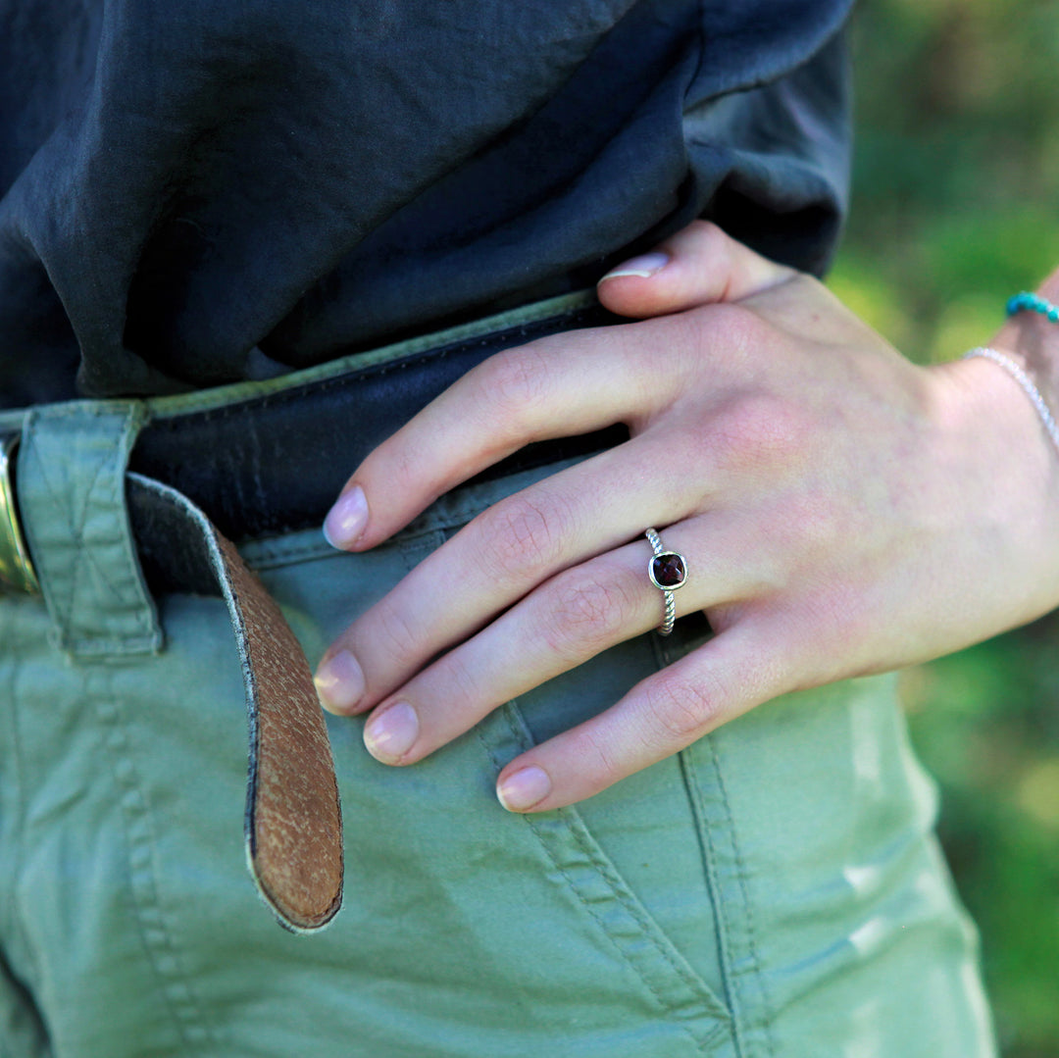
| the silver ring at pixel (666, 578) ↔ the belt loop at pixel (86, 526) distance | 11cm |
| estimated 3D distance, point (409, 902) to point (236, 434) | 9cm |
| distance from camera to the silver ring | 29cm |
